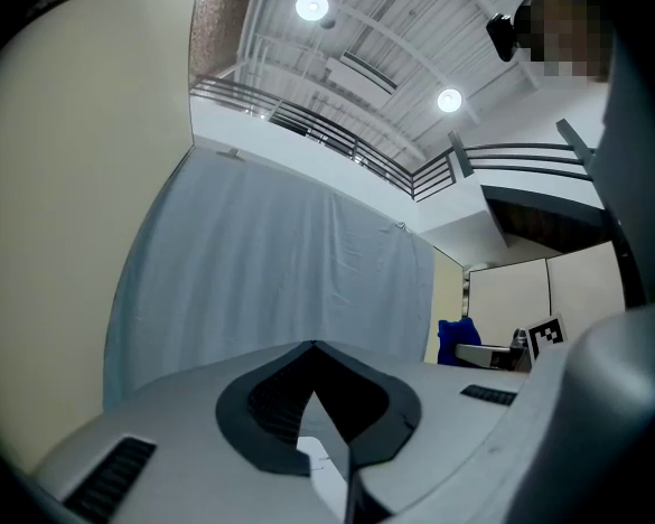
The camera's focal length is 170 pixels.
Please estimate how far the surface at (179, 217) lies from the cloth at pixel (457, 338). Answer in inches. 36.4
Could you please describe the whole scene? This is a wide, distorted view of an indoor space with a high white ceiling, exposed beams and bright round lights. A railed upper level runs above a large hanging grey-blue curtain, with a pale yellow wall on the left. Pale, smooth surfaces and a dark, angular gripper-like part fill the bottom of the picture, and a blue item and a black-and-white square marker are on the right.
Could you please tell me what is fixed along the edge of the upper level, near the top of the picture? It is a dark railing with horizontal bars.
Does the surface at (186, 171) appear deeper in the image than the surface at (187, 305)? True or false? True
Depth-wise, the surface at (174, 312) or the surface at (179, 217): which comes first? surface at (174, 312)
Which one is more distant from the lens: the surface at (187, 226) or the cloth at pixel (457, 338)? surface at (187, 226)
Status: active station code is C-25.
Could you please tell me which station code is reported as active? The active station code is C-25.
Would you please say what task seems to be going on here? No clear task can be made out, as the gripper does not appear to be holding or handling anything identifiable.
